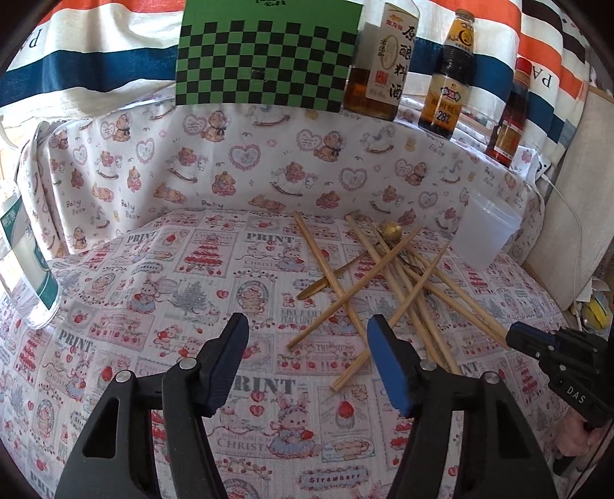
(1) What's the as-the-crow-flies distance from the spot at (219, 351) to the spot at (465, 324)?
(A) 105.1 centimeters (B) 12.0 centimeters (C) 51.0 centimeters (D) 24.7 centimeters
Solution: D
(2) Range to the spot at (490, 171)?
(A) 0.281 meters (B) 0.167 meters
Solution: A
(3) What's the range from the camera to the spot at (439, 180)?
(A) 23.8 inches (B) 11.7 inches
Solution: B
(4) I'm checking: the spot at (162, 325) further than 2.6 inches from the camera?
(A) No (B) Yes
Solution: B
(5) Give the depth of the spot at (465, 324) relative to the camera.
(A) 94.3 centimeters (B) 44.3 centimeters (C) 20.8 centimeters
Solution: C
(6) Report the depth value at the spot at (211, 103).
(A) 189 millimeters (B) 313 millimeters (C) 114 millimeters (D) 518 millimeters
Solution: A
